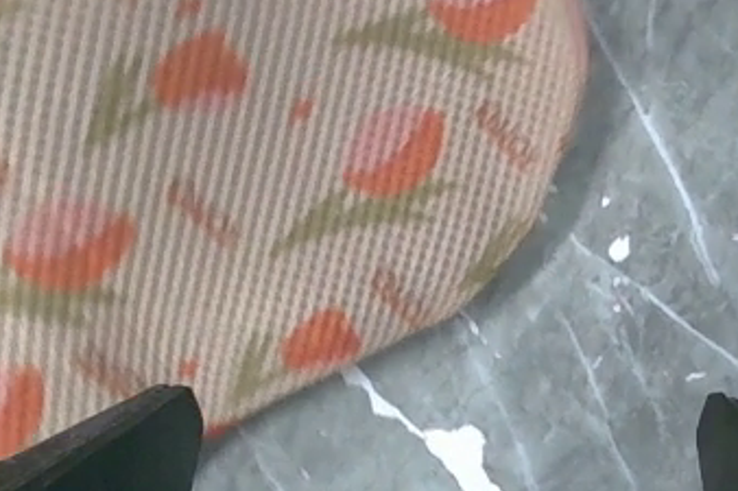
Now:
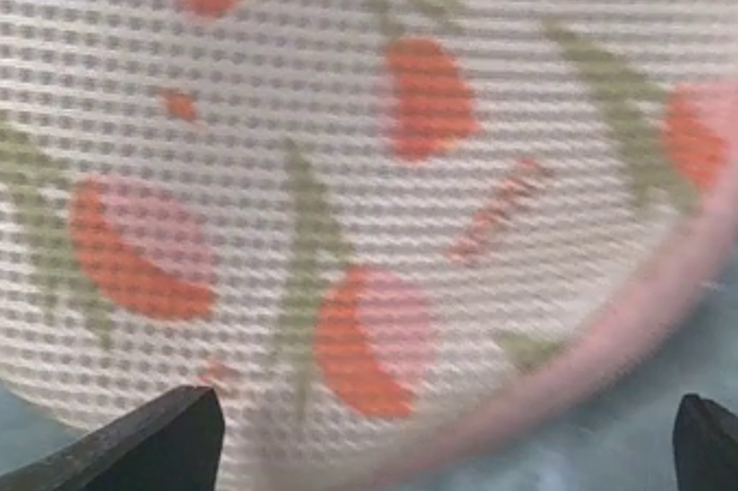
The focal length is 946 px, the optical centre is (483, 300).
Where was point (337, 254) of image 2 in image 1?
moved
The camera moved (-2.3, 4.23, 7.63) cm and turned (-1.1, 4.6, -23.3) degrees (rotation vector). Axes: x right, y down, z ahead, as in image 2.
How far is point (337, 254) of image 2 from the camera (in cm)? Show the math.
Match in image 1: it moved, so can't triangulate
Depth by eye: about 16.6 cm
